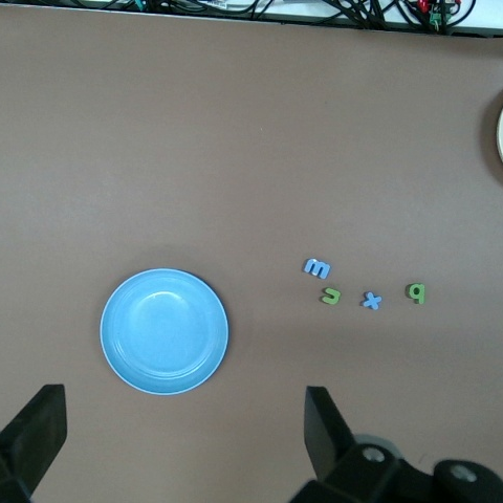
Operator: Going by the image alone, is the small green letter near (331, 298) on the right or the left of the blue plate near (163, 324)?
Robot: right
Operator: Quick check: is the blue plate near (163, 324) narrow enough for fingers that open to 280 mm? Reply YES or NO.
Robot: YES
